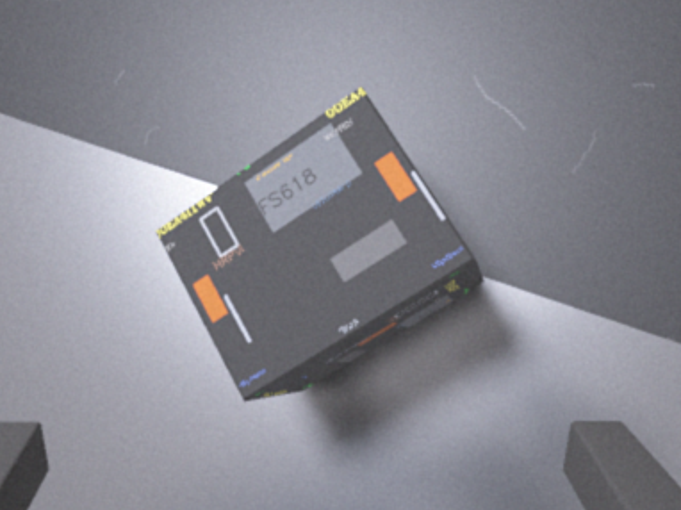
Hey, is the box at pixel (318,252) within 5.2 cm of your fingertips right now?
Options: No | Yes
No
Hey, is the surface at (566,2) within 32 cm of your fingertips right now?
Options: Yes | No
Yes
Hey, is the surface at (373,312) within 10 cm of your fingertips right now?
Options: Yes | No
Yes
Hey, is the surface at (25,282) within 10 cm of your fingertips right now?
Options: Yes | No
No
